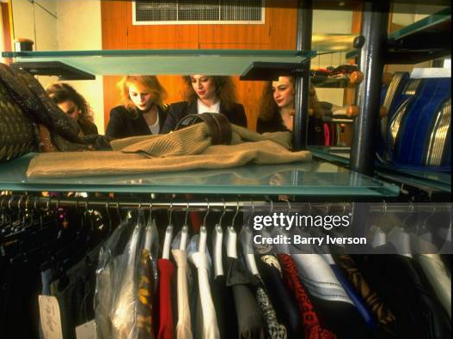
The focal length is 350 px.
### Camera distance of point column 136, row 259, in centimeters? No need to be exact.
94 centimeters

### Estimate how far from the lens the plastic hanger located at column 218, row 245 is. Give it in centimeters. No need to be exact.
96 centimeters

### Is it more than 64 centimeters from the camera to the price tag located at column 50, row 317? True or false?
true

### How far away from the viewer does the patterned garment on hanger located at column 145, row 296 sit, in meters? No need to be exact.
0.86 meters

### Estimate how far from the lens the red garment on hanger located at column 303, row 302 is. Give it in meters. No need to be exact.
0.84 meters

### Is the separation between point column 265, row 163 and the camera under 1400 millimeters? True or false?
true

